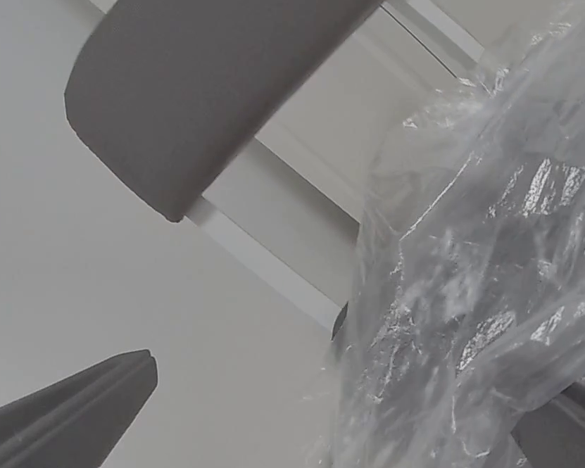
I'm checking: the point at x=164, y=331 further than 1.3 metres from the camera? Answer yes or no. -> No.
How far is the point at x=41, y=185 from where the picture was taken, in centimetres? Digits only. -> 66.7
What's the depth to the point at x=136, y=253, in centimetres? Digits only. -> 73.3
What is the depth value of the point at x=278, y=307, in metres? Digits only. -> 0.870
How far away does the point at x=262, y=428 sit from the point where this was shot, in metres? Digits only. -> 0.693
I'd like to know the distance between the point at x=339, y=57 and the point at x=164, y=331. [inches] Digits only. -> 24.7
